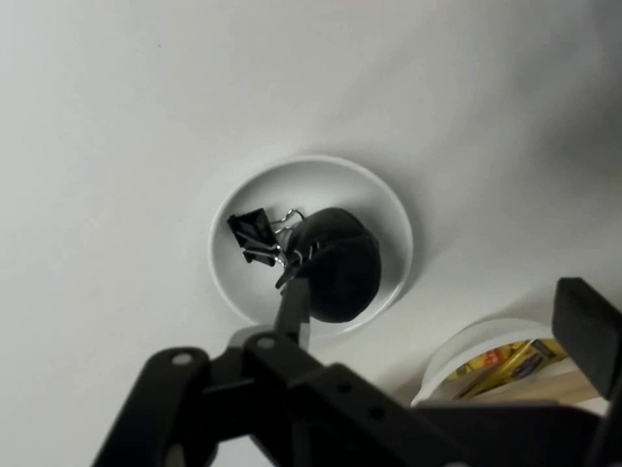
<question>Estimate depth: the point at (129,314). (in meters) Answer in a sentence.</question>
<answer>Seen from the camera, the point at (129,314) lies at a depth of 0.321 m.</answer>
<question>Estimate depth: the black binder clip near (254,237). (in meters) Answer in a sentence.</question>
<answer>Seen from the camera, the black binder clip near (254,237) lies at a depth of 0.289 m.</answer>
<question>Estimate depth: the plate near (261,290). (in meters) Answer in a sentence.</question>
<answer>Seen from the camera, the plate near (261,290) lies at a depth of 0.308 m.</answer>
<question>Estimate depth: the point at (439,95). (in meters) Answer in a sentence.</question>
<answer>Seen from the camera, the point at (439,95) lies at a depth of 0.263 m.</answer>
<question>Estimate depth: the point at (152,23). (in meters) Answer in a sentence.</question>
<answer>Seen from the camera, the point at (152,23) lies at a depth of 0.245 m.</answer>
